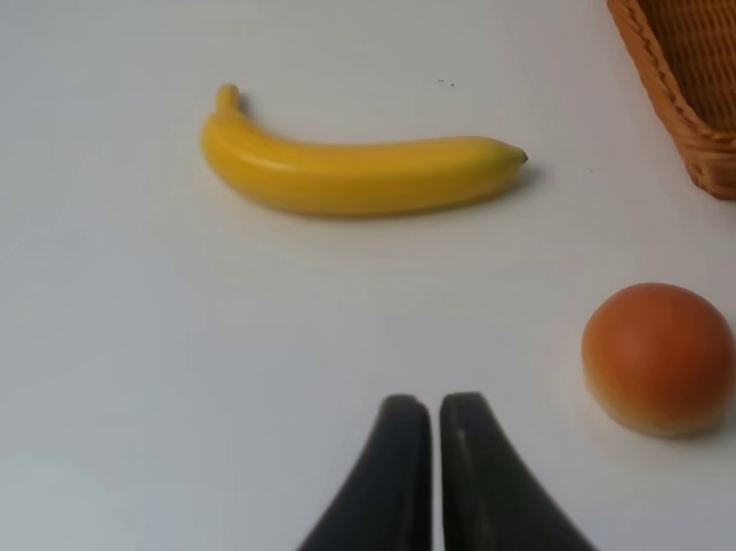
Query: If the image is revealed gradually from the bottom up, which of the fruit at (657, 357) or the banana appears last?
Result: the banana
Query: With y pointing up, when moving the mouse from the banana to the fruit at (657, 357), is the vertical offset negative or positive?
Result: negative
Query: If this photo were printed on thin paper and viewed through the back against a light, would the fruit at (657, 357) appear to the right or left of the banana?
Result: left
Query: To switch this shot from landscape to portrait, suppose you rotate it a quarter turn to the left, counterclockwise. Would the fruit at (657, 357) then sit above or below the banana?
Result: above
